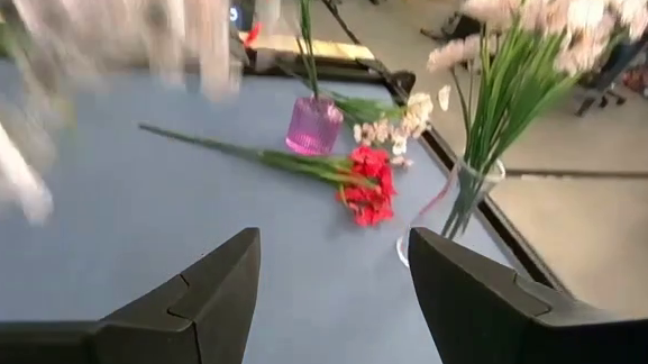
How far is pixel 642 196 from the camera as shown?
98.69 inches

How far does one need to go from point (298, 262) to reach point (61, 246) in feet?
0.73

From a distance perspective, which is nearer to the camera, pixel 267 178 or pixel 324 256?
pixel 324 256

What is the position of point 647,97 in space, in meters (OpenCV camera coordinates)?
(3.549, -0.928, 4.105)

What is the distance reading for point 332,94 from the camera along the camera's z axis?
63.0 centimetres

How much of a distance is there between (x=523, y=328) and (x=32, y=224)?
0.41m

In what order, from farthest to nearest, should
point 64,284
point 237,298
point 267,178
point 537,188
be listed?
1. point 537,188
2. point 267,178
3. point 64,284
4. point 237,298

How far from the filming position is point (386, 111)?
1.915 feet

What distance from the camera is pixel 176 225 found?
373 mm

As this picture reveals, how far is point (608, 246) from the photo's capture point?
198.5 centimetres

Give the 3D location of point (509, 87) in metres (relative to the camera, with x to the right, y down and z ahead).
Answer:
(0.142, -0.073, 0.284)

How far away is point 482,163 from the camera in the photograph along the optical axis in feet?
1.07

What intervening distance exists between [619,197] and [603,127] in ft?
3.39

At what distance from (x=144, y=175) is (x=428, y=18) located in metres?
4.48

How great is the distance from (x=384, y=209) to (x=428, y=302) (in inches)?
14.43

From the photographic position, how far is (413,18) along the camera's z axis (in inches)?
161.50

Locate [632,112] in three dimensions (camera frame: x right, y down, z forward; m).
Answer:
(3.002, -0.670, 3.627)

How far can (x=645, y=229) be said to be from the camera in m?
2.20

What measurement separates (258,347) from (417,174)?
1.149ft

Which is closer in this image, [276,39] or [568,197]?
[276,39]

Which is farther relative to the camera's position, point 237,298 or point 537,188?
point 537,188

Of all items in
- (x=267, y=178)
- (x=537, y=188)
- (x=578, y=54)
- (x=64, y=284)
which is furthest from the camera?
(x=537, y=188)

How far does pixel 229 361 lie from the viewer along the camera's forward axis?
0.07 meters
